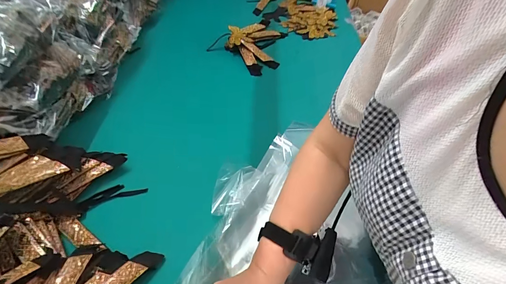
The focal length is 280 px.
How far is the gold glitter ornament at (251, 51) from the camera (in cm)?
85.0
